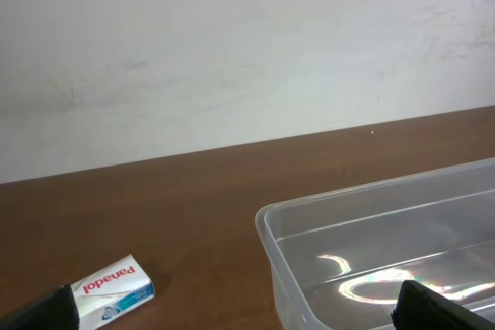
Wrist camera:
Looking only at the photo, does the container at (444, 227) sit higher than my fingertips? yes
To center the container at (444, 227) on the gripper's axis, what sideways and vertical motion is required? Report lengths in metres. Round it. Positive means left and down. -0.20, 0.11
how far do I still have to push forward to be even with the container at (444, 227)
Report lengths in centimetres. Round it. 20
